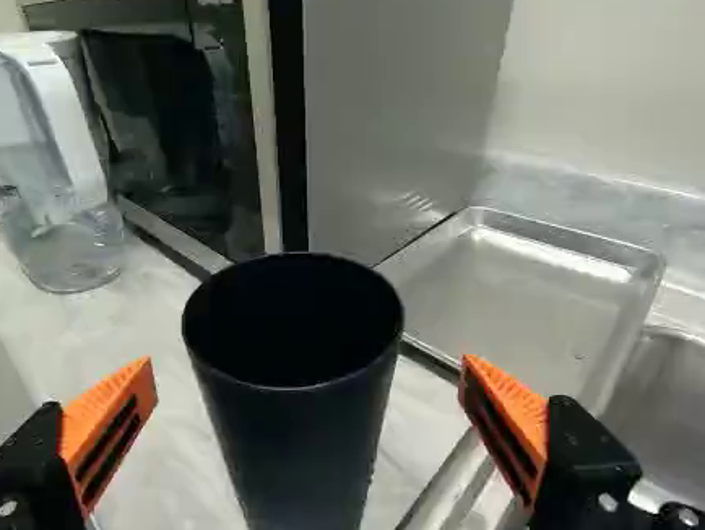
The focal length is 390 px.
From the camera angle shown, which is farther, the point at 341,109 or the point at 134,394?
the point at 341,109

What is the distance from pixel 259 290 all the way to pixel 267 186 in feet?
0.413

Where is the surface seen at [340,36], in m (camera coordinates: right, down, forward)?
(-0.010, -0.158, 0.274)

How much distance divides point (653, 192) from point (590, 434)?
1.598 feet

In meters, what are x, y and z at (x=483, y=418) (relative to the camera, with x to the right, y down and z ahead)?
(0.053, 0.063, 0.164)

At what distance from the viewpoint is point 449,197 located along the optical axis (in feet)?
1.762

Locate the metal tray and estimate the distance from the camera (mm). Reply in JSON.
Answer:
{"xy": [523, 288], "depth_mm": 476}

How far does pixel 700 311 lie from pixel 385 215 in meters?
0.348

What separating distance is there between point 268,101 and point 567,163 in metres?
0.455

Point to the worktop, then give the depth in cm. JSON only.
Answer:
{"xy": [47, 322], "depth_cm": 38.0}

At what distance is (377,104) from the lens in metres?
0.337

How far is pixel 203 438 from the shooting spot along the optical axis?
28.0 cm

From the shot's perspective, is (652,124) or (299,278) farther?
(652,124)

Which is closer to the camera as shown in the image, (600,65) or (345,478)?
(345,478)

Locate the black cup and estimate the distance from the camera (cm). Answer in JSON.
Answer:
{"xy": [298, 441], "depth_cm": 13.2}

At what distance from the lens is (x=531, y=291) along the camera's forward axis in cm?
47.0

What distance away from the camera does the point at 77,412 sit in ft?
0.406

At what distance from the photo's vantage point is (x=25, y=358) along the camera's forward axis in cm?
33.7

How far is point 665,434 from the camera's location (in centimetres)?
44.8

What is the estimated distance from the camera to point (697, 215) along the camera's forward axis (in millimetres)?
482

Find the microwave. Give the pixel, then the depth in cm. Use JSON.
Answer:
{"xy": [395, 51], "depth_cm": 33.0}
